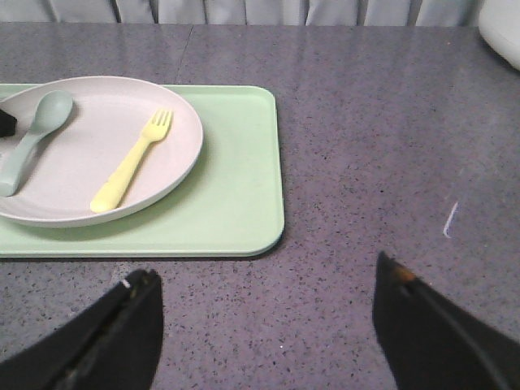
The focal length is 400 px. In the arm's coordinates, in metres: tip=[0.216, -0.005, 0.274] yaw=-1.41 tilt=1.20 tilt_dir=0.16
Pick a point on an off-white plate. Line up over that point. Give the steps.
Off-white plate: at (73, 162)
Spot straight below the gripper: below the image
Offset right in the image ~ -0.194 m
Offset up in the image ~ 0.258 m
Image right, in the arm's axes = (cos(yaw), sin(yaw)) = (cos(-1.41), sin(-1.41)) = (0.160, -0.987)
Image up, in the arm's axes = (-sin(yaw), cos(yaw)) = (0.987, 0.160)
Move = offset right * image right + offset up * image up = -0.194 * (0.160, -0.987) + 0.258 * (0.987, 0.160) = (0.224, 0.233) m
Goal = tip + move = (0.216, -0.005) + (0.224, 0.233) = (0.440, 0.228) m
Length of the move = sqrt(0.224**2 + 0.233**2) = 0.323 m
Lined up to begin with (within 0.02 m)? 0.323 >= 0.02, so no
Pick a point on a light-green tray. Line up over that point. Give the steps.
Light-green tray: at (224, 211)
Spot straight below the gripper: below the image
Offset right in the image ~ -0.037 m
Offset up in the image ~ 0.190 m
Image right, in the arm's axes = (cos(yaw), sin(yaw)) = (cos(-1.41), sin(-1.41)) = (0.160, -0.987)
Image up, in the arm's axes = (-sin(yaw), cos(yaw)) = (0.987, 0.160)
Move = offset right * image right + offset up * image up = -0.037 * (0.160, -0.987) + 0.190 * (0.987, 0.160) = (0.182, 0.067) m
Goal = tip + move = (0.216, -0.005) + (0.182, 0.067) = (0.398, 0.062) m
Length of the move = sqrt(0.182**2 + 0.067**2) = 0.194 m
Lined up to begin with (within 0.02 m)? 0.194 >= 0.02, so no
